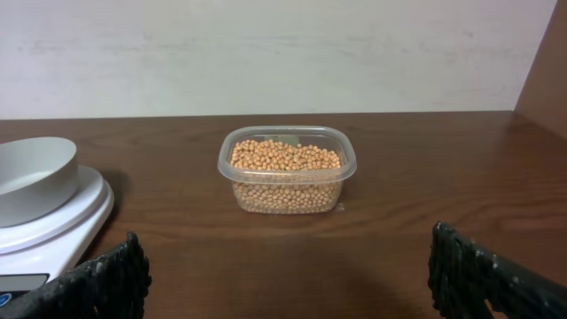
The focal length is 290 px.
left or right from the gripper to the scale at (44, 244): left
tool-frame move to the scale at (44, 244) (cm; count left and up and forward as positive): (23.6, -12.5, 14.9)
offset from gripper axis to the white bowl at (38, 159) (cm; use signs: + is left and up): (29.7, -7.5)
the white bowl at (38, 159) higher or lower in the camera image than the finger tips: higher
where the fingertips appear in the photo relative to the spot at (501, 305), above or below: above
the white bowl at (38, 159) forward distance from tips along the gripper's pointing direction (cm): 24.1
